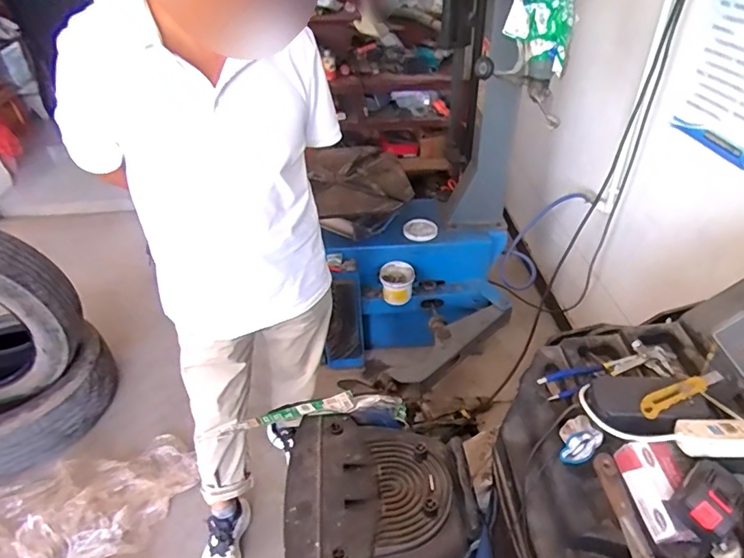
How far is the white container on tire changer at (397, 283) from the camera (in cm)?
183.2
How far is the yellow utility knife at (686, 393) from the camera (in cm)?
81.0
